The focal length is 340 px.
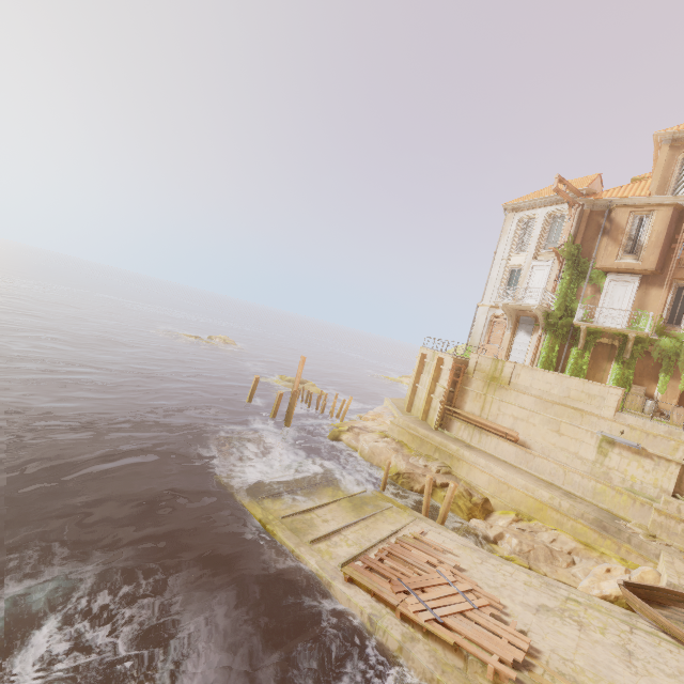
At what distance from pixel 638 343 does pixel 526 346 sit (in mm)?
6220

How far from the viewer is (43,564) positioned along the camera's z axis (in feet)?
33.2

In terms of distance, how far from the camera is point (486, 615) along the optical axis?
9953 mm

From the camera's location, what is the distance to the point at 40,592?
30.0 feet

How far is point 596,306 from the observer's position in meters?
20.6

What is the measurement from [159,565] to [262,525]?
3525 millimetres

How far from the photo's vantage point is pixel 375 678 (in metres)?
9.05

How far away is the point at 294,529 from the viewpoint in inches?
521

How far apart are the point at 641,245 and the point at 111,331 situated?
2246 inches

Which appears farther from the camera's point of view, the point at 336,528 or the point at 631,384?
the point at 631,384

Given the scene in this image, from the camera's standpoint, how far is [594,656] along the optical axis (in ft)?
29.9

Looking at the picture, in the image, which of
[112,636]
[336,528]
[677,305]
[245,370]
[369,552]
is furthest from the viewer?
[245,370]

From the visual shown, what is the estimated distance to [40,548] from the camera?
1066cm

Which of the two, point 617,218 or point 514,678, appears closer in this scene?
point 514,678

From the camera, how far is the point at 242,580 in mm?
11289

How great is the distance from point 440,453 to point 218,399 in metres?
19.3

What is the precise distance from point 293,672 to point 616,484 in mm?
15886

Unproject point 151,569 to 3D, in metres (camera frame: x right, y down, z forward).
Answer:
(-6.12, 7.28, 10.97)

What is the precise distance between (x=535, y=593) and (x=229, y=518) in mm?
11736

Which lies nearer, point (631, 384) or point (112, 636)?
point (112, 636)

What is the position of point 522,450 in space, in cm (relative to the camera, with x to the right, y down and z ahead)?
(1007, 607, 1912)

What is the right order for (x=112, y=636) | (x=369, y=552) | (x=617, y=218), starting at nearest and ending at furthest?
(x=112, y=636)
(x=369, y=552)
(x=617, y=218)

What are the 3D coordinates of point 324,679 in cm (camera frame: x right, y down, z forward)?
(-45, 862, 874)
